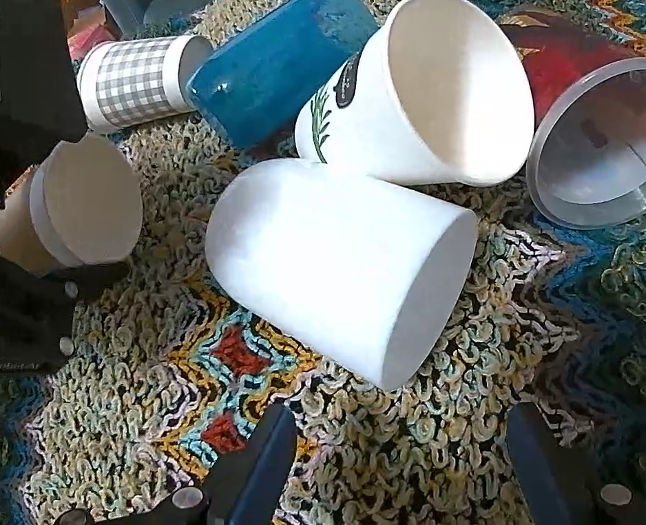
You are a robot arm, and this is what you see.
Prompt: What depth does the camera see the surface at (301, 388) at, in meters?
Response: Roughly 0.161 meters.

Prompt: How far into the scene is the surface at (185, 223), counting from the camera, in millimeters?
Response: Roughly 218 millimeters.

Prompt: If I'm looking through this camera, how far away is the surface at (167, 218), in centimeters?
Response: Roughly 22.3 centimeters.

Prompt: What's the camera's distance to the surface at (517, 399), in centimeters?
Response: Roughly 13.7 centimeters.

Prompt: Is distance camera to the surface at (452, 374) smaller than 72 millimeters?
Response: No.

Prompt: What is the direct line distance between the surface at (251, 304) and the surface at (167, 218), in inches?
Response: Roughly 4.0 inches.

